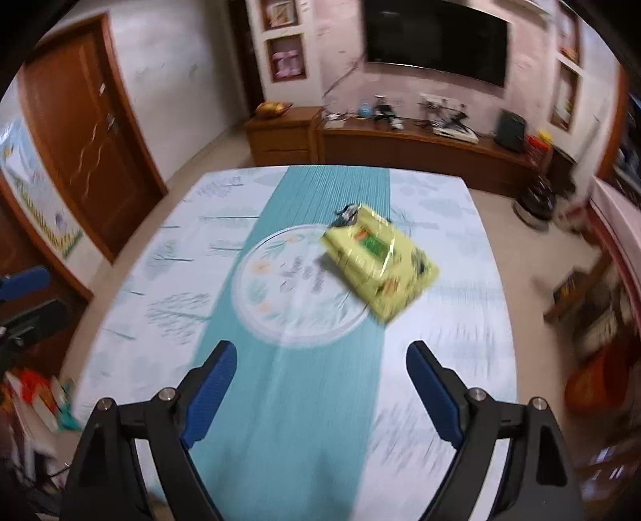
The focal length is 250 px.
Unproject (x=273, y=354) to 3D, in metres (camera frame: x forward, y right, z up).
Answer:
(0.269, -0.055, -0.090)

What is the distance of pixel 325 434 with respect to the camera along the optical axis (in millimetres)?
211

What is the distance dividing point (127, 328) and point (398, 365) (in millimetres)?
406

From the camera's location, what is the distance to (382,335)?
0.892 feet

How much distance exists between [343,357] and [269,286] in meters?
0.14

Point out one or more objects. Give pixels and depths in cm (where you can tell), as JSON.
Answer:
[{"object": "yellow snack packet", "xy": [379, 265], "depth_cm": 29.3}, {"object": "small dark wrapper", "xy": [349, 213]}, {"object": "orange bag", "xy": [593, 381]}]

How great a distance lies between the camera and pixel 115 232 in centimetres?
150.9

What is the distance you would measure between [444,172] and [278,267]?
160.6cm

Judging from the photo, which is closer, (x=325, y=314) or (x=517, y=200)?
(x=325, y=314)

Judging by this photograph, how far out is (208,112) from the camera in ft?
7.03

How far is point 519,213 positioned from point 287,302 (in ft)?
5.95

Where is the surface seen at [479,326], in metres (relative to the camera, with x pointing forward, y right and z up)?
(0.260, 0.200, -0.063)

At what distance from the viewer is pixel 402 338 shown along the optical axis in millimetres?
266

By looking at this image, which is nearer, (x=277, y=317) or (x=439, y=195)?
(x=277, y=317)

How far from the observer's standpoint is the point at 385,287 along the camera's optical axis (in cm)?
28.5

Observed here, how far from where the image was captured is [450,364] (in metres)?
0.24

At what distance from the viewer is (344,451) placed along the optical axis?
7.79 inches

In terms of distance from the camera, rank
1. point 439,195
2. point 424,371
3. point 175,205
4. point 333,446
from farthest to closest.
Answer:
point 175,205 → point 439,195 → point 333,446 → point 424,371
